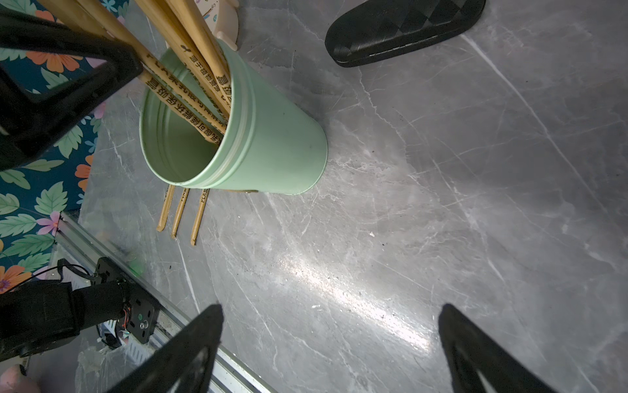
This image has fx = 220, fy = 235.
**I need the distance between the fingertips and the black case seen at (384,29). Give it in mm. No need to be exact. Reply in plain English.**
My estimate: 255 mm.

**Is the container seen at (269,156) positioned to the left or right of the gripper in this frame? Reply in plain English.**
Left, judging by the image.

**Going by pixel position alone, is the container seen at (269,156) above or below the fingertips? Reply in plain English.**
The container seen at (269,156) appears above the fingertips in the photo.

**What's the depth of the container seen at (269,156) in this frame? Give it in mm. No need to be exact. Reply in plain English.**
I'd say 182 mm.

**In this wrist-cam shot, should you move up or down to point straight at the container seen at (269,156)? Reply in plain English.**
Direction: up.

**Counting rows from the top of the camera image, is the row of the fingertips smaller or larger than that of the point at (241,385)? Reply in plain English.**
The row number is smaller for the fingertips.

